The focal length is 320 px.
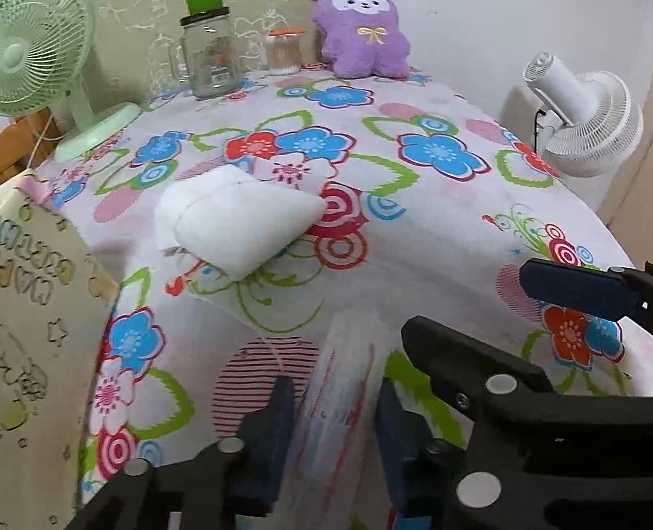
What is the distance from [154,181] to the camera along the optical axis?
0.824 ft

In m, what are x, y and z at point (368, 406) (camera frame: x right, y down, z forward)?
(0.014, 0.047, 0.099)

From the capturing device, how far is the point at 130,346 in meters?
0.143

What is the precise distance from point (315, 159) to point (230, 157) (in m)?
0.076

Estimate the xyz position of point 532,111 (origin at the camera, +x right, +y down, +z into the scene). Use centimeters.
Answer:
(52.9, -42.0, 63.6)

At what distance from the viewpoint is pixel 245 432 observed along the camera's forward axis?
80 millimetres

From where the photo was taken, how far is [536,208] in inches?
8.02

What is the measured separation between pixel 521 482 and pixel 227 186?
0.196 meters

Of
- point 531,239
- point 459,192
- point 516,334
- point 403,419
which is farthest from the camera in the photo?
point 459,192

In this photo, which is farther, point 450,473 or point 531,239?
point 531,239

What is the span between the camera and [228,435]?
11.3 centimetres

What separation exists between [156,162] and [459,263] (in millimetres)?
290

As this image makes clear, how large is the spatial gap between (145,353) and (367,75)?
18.30 inches

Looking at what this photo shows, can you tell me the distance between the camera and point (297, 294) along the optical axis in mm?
160

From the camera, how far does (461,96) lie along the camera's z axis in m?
0.375

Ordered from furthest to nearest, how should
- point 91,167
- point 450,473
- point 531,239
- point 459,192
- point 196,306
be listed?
point 91,167, point 459,192, point 531,239, point 196,306, point 450,473

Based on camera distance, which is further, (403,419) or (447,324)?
(447,324)

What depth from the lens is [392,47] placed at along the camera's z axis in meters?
0.393

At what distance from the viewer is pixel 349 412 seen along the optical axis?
0.318 feet

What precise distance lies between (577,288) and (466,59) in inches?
26.07

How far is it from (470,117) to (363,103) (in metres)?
0.126

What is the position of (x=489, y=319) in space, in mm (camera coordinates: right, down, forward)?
(82, 26, 144)
